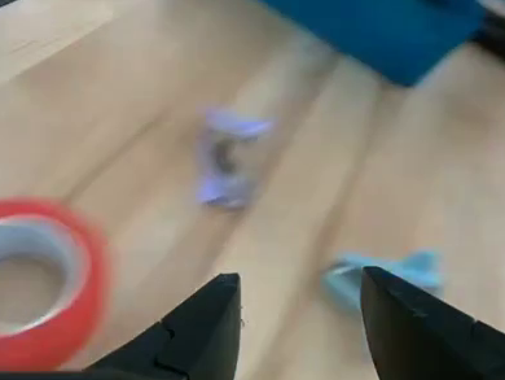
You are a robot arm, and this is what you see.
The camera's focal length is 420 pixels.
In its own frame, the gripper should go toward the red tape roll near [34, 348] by 8.3 cm to the left and 3.2 cm down.
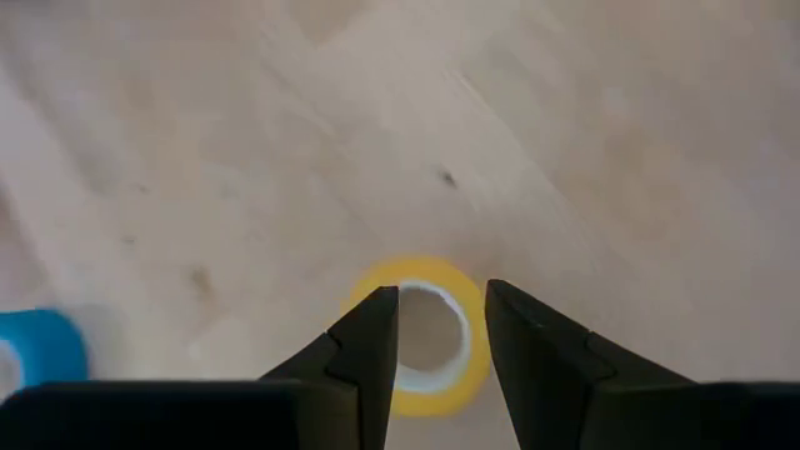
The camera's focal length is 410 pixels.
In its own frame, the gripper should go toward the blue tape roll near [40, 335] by 18.6 cm to the left and 6.1 cm down.
